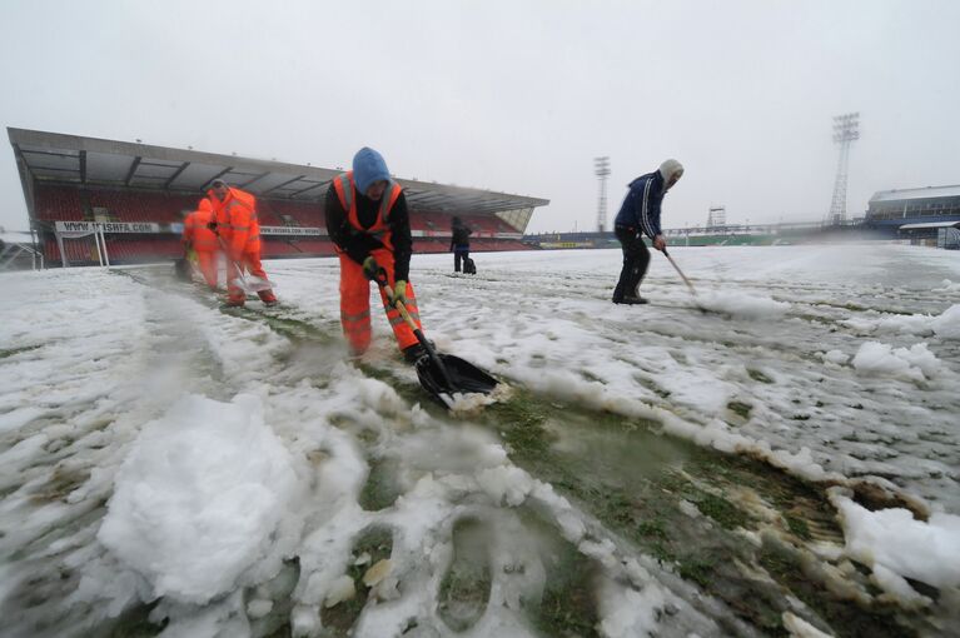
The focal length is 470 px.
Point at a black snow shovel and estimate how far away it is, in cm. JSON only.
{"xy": [441, 364], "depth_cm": 285.8}
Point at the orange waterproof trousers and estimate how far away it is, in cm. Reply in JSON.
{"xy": [363, 304], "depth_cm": 382.9}
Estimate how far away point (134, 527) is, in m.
1.71
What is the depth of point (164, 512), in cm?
171.2
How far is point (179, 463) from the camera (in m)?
1.84
